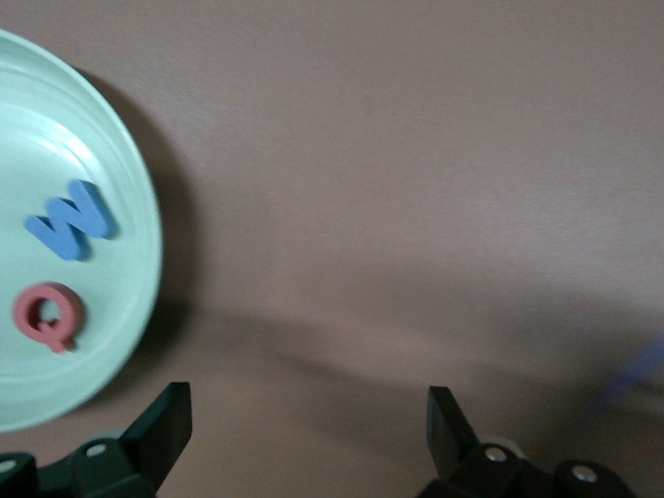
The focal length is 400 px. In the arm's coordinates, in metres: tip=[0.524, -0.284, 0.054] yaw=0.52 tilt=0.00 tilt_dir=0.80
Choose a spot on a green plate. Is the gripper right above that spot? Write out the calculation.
Green plate: at (63, 135)
Where the gripper would land: (316, 355)
Offset right in the picture ≈ -0.128 m
Offset up in the picture ≈ 0.122 m
Picture right, in the arm's axes = (cos(yaw), sin(yaw)) = (cos(0.52), sin(0.52)) = (0.868, 0.497)
Picture up, in the arm's axes = (-sin(yaw), cos(yaw)) = (-0.497, 0.868)
Move = offset right * picture right + offset up * picture up = -0.128 * (0.868, 0.497) + 0.122 * (-0.497, 0.868) = (-0.172, 0.042) m
Goal = tip + move = (0.524, -0.284) + (-0.172, 0.042) = (0.352, -0.242) m
Length of the move = sqrt((-0.172)^2 + 0.042^2) = 0.177 m
Lined up (within 0.02 m)? 0.177 >= 0.02, so no
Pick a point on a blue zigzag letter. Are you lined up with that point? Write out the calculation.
Blue zigzag letter: at (81, 217)
Where the gripper would land: (316, 355)
Offset right in the picture ≈ -0.118 m
Offset up in the picture ≈ 0.079 m
Picture right, in the arm's axes = (cos(yaw), sin(yaw)) = (cos(0.52), sin(0.52)) = (0.868, 0.497)
Picture up, in the arm's axes = (-sin(yaw), cos(yaw)) = (-0.497, 0.868)
Move = offset right * picture right + offset up * picture up = -0.118 * (0.868, 0.497) + 0.079 * (-0.497, 0.868) = (-0.142, 0.010) m
Goal = tip + move = (0.524, -0.284) + (-0.142, 0.010) = (0.382, -0.274) m
Length of the move = sqrt((-0.142)^2 + 0.010^2) = 0.142 m
Lined up (within 0.02 m)? 0.142 >= 0.02, so no
